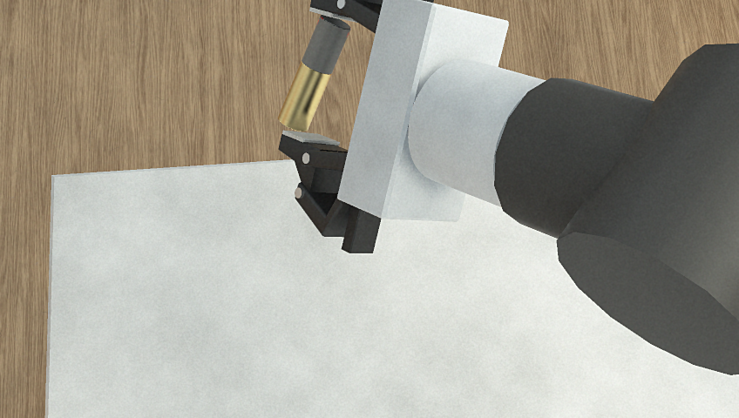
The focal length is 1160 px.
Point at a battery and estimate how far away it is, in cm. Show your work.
Position in the image: (314, 73)
Endpoints: (290, 128), (337, 18)
Size in the image = √((337 - 290)² + (128 - 18)²) = 120 px
Real size ≈ 5.2 cm
Depth = focal length × real size / size in the image = 1160 × 5.2 / 120 = 50.3 cm
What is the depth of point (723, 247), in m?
0.32
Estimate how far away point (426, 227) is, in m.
0.56
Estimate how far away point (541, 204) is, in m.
0.38
